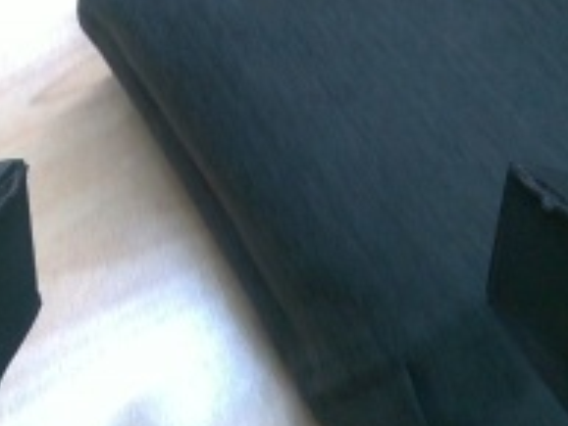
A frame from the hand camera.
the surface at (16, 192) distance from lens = 9.3 centimeters
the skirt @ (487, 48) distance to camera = 21.3 centimeters
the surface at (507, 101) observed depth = 20.5 centimeters
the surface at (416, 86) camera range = 19.8 centimeters
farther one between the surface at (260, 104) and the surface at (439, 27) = the surface at (439, 27)
